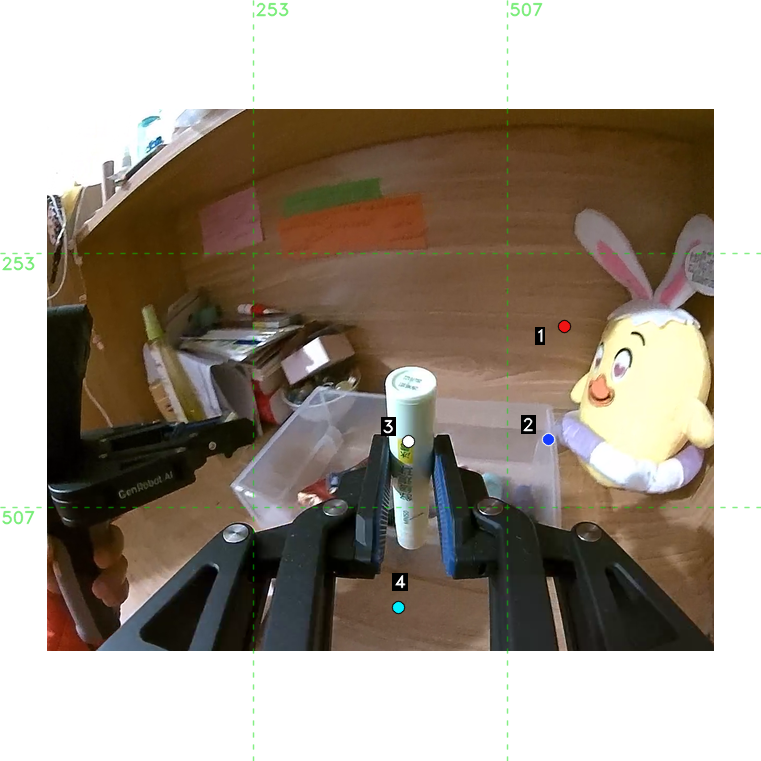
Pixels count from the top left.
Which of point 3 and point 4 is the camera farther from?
point 4
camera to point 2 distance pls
10.0 in
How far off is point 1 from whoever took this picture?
12.8 in
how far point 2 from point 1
5.9 in
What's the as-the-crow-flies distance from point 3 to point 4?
7.7 in
